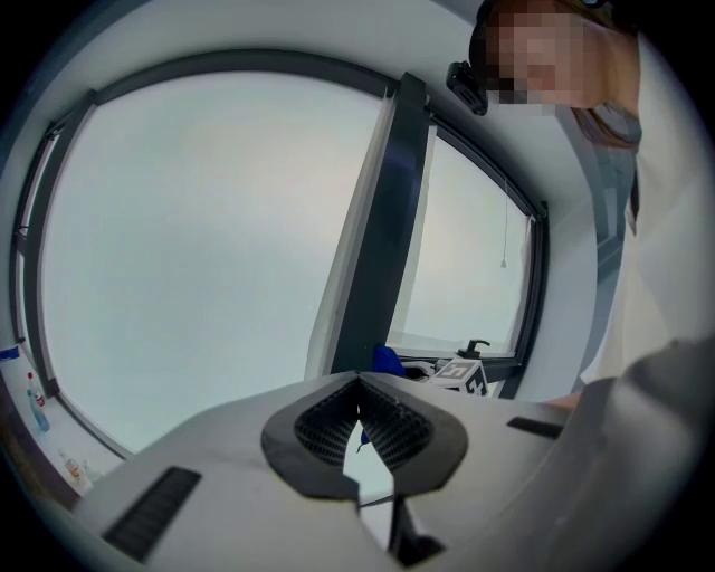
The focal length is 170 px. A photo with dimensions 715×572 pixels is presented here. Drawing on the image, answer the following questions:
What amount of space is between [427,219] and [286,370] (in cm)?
56.0

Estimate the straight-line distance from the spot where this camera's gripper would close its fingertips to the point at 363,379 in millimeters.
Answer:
16

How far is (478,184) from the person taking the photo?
52.8cm

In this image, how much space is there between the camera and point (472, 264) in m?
0.530

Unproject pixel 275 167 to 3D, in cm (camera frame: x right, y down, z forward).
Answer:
(-19.4, -28.8, 33.0)

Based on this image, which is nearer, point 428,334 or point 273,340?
point 273,340

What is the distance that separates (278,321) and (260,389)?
189 millimetres

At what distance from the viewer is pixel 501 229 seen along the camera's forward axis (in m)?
0.581

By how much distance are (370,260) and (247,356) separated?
0.354 metres

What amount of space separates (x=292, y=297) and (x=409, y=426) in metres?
0.342

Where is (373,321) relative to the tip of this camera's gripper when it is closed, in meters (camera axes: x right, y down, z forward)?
(0.025, 0.012, 0.210)

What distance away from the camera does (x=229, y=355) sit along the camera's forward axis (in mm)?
329

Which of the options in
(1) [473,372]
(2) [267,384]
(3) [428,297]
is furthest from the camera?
(3) [428,297]

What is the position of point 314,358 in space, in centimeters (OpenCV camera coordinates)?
(-9.9, 16.6, 37.3)

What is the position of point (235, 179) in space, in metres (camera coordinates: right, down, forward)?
(-0.287, -0.257, 0.308)

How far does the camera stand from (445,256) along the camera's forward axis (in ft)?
1.613

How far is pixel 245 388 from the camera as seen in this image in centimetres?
34.0

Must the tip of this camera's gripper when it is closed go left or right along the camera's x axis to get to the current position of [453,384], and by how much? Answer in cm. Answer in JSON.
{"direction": "right", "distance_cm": 12.6}

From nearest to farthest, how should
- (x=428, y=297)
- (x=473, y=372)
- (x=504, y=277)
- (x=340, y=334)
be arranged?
(x=473, y=372), (x=340, y=334), (x=428, y=297), (x=504, y=277)

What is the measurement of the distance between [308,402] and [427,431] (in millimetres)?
53

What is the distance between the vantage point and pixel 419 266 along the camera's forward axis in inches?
18.29

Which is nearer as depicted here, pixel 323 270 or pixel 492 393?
pixel 323 270

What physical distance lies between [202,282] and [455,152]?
2.953 feet

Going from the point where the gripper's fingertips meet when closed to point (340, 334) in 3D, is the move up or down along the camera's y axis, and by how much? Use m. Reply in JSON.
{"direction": "down", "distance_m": 0.032}

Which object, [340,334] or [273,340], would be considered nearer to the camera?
[340,334]

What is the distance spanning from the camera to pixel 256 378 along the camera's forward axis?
34.6cm

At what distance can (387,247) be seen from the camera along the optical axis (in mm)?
320
